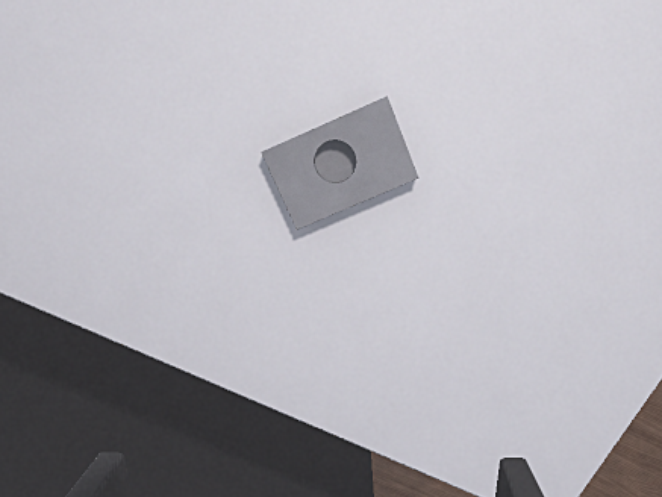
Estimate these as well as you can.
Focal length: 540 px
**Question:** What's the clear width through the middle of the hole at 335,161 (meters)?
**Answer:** 0.028

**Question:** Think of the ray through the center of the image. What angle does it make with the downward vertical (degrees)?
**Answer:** 12

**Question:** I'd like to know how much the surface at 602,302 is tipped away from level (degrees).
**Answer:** 0

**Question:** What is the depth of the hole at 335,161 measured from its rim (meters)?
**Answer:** 0.011

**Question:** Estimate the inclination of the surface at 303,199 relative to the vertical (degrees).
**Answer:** 90

